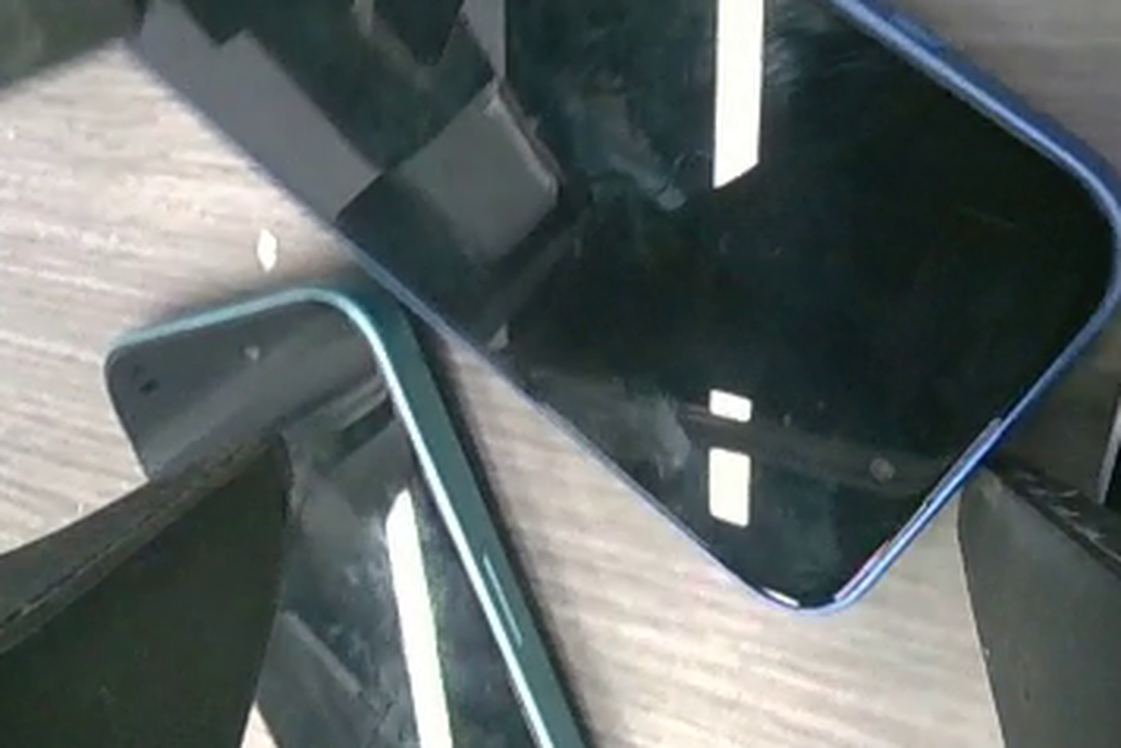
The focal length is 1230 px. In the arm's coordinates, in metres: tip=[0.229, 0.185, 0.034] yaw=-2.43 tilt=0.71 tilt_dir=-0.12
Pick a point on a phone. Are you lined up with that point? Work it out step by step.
Phone: pixel (626, 143)
Where the gripper would land, going straight down: (672, 443)
Error right in the picture ≈ -0.006 m
Error up in the picture ≈ 0.039 m
Picture right, in the arm's axes = (cos(yaw), sin(yaw)) = (cos(-2.43), sin(-2.43)) = (-0.757, -0.653)
Picture up, in the arm's axes = (-sin(yaw), cos(yaw)) = (0.653, -0.757)
Move = error right × picture right + error up × picture up = -0.006 × (-0.757, -0.653) + 0.039 × (0.653, -0.757) = (0.030, -0.026) m
New position = tip + move = (0.229, 0.185) + (0.030, -0.026) = (0.259, 0.159) m
Distance to move = √(0.030² + (-0.026)²) = 0.040 m
Lined up (within 0.02 m)? 0.040 ≥ 0.02, so no
